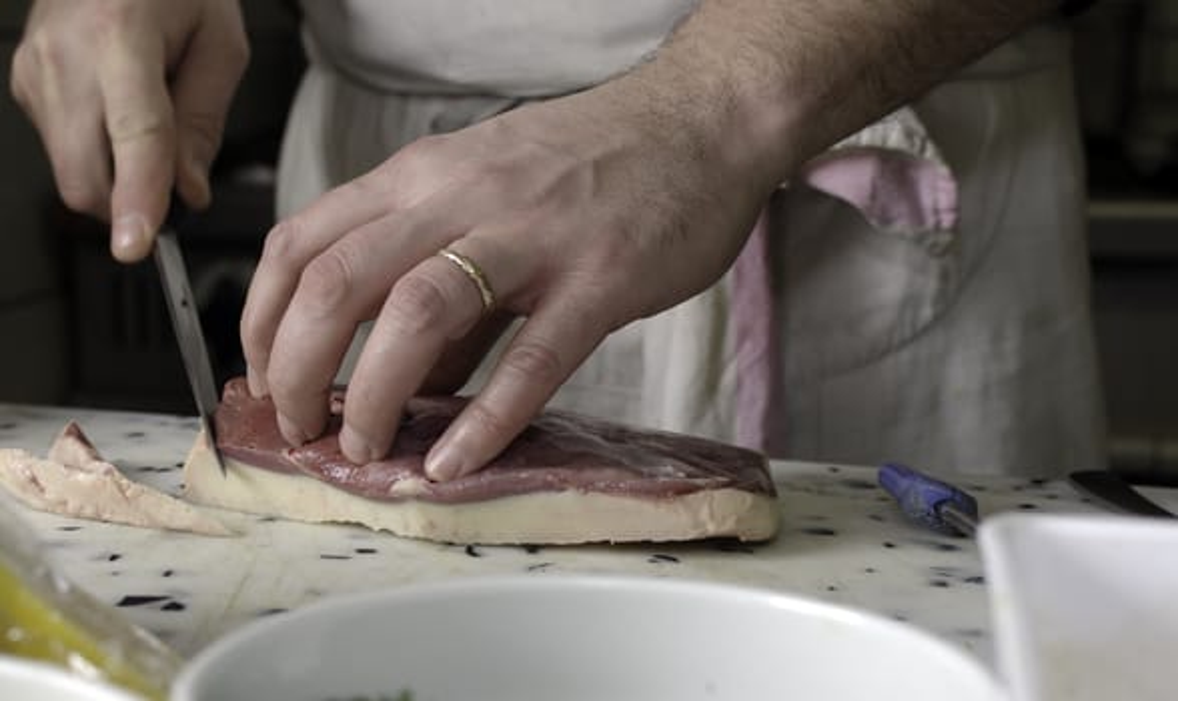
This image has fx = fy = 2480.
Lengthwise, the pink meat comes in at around 17.7 cm.
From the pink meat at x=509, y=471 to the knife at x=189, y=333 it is 13.1 cm.
